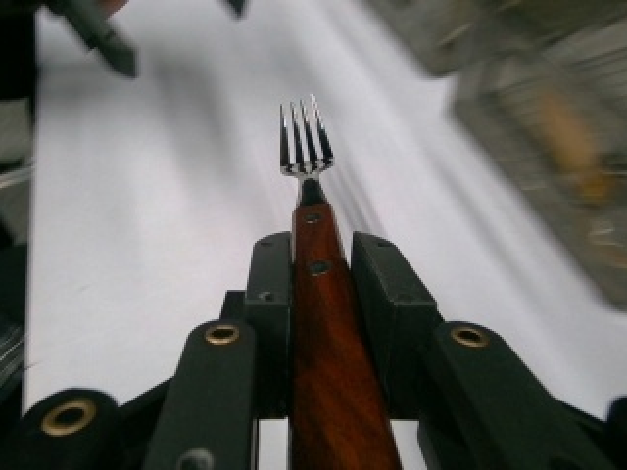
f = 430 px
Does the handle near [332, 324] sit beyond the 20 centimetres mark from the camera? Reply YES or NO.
NO

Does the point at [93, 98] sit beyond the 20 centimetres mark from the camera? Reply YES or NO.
YES

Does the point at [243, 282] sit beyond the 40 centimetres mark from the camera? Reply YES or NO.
NO

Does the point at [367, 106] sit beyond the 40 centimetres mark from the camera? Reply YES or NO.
NO

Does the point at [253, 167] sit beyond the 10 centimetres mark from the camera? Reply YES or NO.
YES

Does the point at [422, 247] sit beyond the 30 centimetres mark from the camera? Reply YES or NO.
NO

